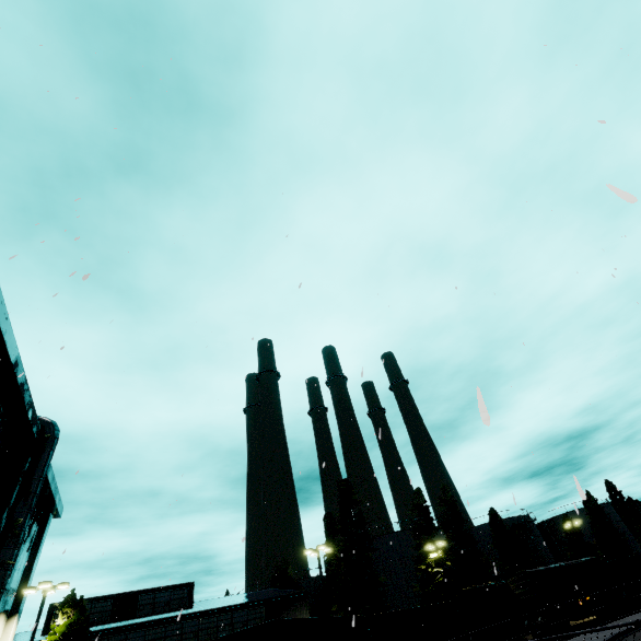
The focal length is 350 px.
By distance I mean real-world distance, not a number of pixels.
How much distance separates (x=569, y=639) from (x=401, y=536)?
66.3ft

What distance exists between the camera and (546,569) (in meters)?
33.5

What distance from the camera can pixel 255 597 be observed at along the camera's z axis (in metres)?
33.1

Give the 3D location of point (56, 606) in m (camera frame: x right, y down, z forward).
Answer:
(-21.08, 22.98, 28.83)

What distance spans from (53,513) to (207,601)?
19.6 meters

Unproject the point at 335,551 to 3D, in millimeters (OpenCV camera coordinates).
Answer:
(2025, 28600, 43243)

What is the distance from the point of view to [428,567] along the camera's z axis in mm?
39184

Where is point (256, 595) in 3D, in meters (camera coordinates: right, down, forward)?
(-6.23, 27.50, 35.23)

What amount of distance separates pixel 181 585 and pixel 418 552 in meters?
29.4

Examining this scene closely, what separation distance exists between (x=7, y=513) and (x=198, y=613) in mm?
17754

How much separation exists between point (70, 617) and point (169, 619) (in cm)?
710

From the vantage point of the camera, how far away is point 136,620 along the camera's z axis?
94.1 ft

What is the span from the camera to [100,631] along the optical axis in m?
26.4

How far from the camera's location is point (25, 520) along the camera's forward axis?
18280 millimetres

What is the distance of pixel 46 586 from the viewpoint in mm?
23553

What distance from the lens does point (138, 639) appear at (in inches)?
1061

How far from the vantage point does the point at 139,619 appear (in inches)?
1147
